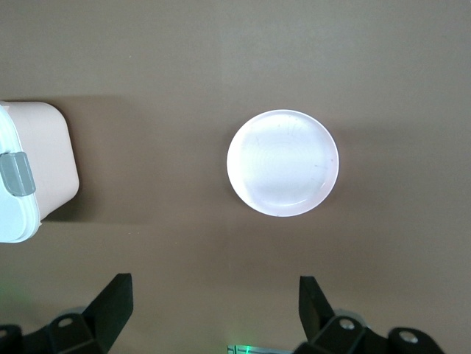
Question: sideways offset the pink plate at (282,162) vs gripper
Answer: Right by 3.6 in

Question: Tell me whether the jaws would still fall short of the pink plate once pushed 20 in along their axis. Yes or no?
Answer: No

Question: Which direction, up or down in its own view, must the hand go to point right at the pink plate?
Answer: Up

